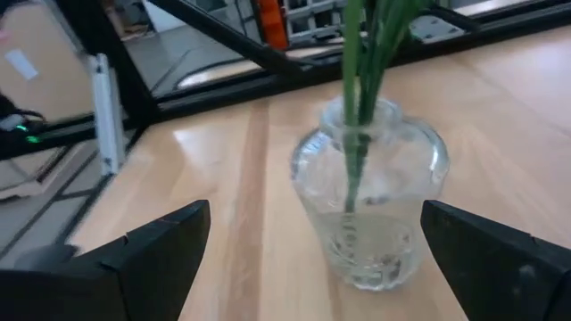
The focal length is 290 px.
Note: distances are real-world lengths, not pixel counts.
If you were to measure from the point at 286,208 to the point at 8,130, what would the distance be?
0.48m

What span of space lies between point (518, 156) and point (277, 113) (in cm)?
24.0

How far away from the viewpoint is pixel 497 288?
0.238ft

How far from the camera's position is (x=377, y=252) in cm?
14.3

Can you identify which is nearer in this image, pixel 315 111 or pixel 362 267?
pixel 362 267

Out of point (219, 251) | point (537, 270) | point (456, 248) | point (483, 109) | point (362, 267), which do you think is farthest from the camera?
point (483, 109)

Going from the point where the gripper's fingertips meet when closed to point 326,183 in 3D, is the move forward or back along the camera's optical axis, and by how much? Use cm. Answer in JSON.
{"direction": "forward", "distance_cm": 2.0}

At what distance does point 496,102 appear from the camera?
26.2 cm

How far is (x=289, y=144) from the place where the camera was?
0.29 metres

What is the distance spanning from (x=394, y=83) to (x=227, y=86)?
9.24 inches

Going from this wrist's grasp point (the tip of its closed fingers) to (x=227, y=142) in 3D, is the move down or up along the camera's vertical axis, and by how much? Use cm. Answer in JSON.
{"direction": "up", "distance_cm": 4.1}

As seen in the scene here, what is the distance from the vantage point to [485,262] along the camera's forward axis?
0.249ft

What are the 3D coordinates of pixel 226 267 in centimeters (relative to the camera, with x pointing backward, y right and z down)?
(-19.4, -4.1, 7.1)

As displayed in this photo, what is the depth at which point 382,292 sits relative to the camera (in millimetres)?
155

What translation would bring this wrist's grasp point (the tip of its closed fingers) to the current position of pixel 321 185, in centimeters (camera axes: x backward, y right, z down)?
(-2.1, 0.5, -0.8)

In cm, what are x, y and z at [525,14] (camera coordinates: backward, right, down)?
(-36.7, 30.7, -19.0)

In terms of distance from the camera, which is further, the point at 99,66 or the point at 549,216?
the point at 99,66

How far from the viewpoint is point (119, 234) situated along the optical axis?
0.25 metres

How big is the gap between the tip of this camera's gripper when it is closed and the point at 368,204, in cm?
3.0

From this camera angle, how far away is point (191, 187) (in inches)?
10.96

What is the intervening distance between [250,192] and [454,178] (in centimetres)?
15.9

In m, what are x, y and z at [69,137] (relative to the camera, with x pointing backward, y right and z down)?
(-0.434, -0.331, -0.037)

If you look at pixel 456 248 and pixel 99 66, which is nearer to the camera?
pixel 456 248

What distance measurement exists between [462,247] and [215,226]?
18.1 centimetres

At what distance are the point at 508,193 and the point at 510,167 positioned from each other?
0.091 ft

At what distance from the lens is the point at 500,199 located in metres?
0.18

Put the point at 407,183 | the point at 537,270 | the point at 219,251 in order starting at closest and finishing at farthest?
1. the point at 537,270
2. the point at 407,183
3. the point at 219,251
